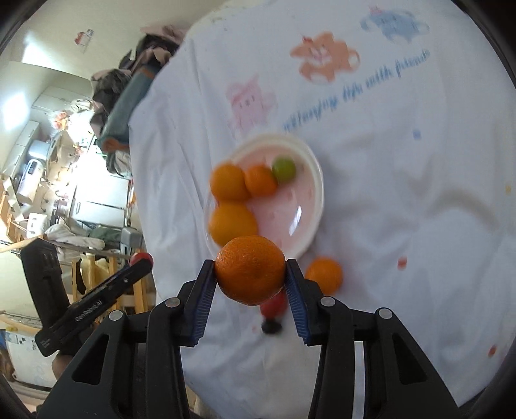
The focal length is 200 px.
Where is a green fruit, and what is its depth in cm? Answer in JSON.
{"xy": [283, 166], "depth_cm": 23.7}
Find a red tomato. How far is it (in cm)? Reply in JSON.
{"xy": [274, 306], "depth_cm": 20.9}
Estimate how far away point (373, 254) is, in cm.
16.5
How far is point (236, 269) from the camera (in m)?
0.11
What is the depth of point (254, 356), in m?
0.21
